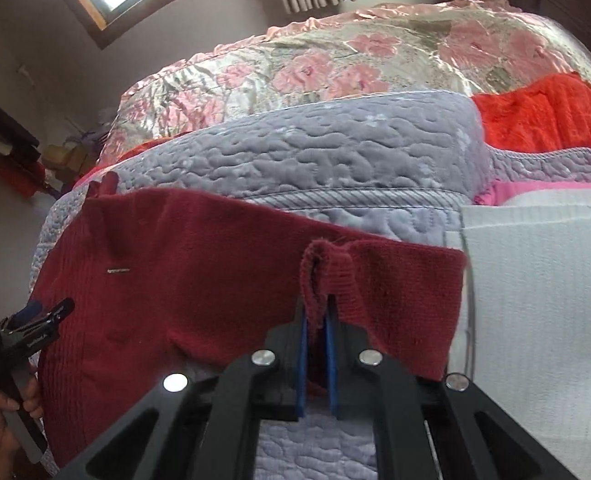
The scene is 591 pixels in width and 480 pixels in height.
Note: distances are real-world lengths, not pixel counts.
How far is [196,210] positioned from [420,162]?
204mm

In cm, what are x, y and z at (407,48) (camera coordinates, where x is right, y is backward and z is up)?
(31.2, -62.7, 55.3)

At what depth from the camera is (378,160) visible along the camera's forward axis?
222 mm

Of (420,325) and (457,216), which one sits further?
(457,216)

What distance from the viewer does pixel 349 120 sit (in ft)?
0.795

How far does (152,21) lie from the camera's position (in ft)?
4.028

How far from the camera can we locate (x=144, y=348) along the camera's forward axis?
0.277m

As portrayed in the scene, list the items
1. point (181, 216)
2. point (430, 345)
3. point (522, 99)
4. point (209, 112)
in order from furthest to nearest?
point (209, 112), point (522, 99), point (181, 216), point (430, 345)

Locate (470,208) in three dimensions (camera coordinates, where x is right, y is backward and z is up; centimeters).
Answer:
(14.4, -20.0, 2.6)

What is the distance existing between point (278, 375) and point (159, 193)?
0.892ft

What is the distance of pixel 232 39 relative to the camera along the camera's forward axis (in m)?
1.424

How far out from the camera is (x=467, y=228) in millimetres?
196

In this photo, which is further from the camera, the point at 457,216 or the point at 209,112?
the point at 209,112

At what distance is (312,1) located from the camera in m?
1.059

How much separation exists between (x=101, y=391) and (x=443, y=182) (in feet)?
1.569

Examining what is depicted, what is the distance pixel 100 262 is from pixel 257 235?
0.315 meters

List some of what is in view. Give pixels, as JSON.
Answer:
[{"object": "white knit garment", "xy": [565, 301]}]

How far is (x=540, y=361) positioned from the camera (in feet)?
0.460
